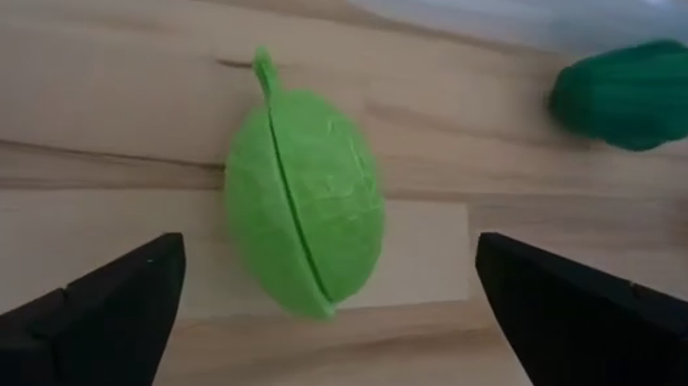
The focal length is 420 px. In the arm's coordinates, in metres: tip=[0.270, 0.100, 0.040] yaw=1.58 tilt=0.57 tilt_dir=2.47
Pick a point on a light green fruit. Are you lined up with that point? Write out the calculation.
Light green fruit: pixel (306, 209)
Going straight down, the gripper lands at: (325, 254)
Gap right in the image ≈ -0.006 m
Gap up in the image ≈ 0.012 m
Image right, in the arm's axes = (cos(yaw), sin(yaw)) = (cos(1.58), sin(1.58)) = (-0.009, 1.000)
Image up, in the arm's axes = (-sin(yaw), cos(yaw)) = (-1.000, -0.009)
Move = gap right * image right + gap up * image up = -0.006 * (-0.009, 1.000) + 0.012 * (-1.000, -0.009) = (-0.012, -0.006) m
Target = tip + move = (0.270, 0.100) + (-0.012, -0.006) = (0.258, 0.094) m
Length of the move = sqrt((-0.012)^2 + (-0.006)^2) = 0.013 m
Lined up (within 0.02 m)? 0.013 < 0.02, so yes
